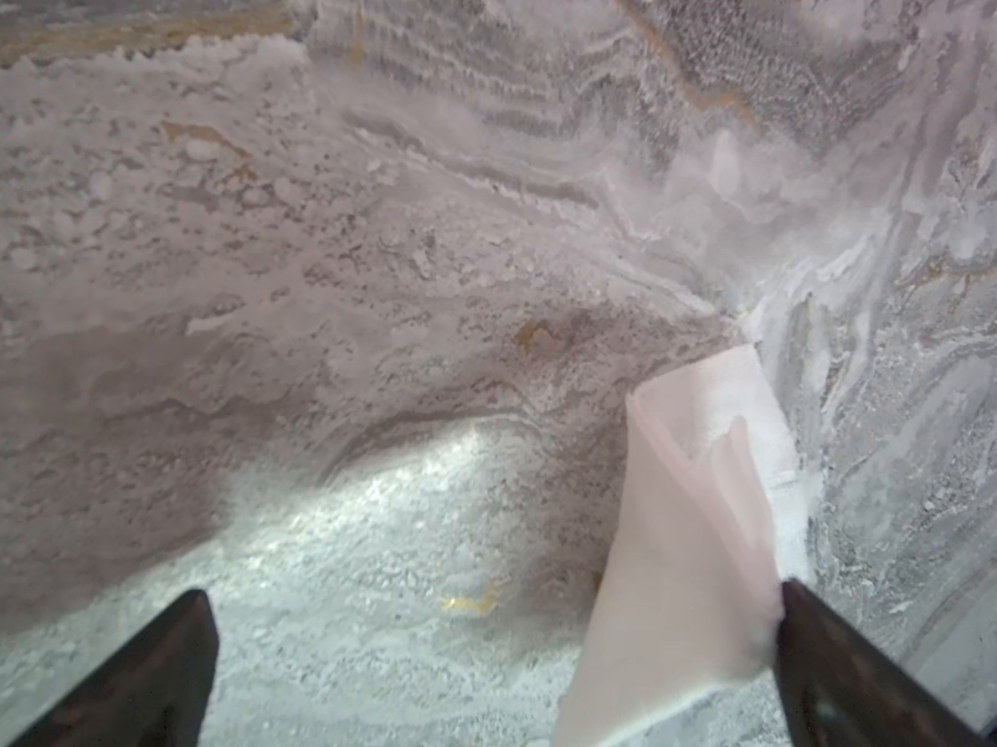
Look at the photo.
distance from camera to the white wipe near (716, 621)?
(a) 9.1 centimeters (b) 6.1 centimeters
-> a
Estimate the left/right move needed to align the gripper with the white wipe near (716, 621).
(a) right: 3.6 centimeters (b) left: 3.6 centimeters
-> a
